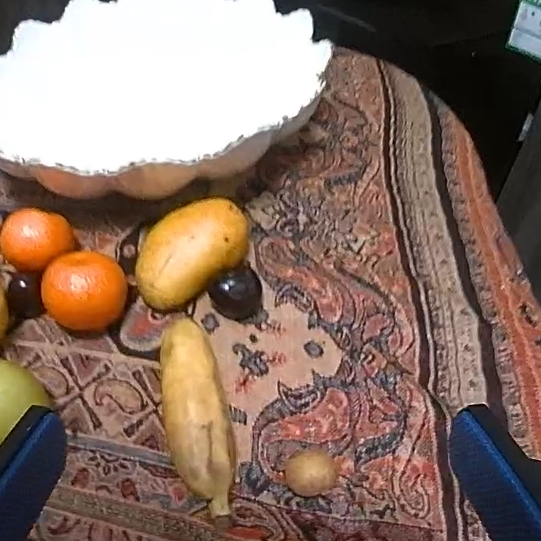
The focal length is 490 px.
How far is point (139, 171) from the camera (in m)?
0.259
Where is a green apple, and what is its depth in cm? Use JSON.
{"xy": [0, 406], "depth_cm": 19.5}
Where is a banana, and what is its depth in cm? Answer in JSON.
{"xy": [196, 418], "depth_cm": 21.0}
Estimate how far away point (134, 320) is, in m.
0.271
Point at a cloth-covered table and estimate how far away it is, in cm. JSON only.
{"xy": [409, 278], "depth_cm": 28.7}
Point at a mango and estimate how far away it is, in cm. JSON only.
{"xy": [188, 254], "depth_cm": 26.6}
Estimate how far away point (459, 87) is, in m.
0.489
